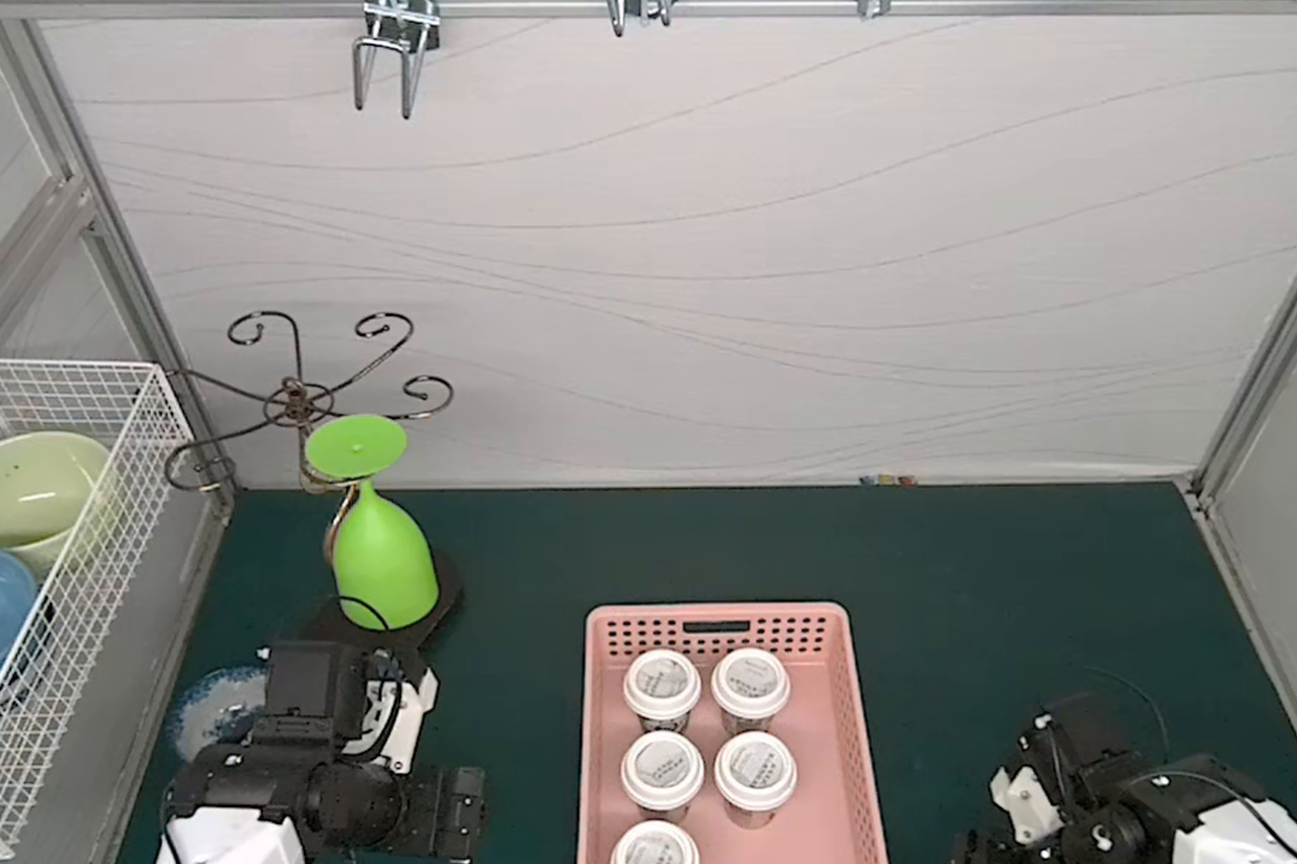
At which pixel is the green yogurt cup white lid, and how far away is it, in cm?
(661, 687), 98.2 cm
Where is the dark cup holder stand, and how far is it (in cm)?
(295, 402), 85.1 cm
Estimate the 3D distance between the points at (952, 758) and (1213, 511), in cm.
54.3
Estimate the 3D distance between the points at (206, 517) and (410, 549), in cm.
50.9
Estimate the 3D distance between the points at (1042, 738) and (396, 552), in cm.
52.1
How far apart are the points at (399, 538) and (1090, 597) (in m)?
0.742
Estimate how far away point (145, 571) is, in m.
0.751
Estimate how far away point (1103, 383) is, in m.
1.181
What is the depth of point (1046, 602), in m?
1.138
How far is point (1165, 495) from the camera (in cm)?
125.9
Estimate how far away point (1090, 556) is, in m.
1.198
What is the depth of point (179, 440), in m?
0.809
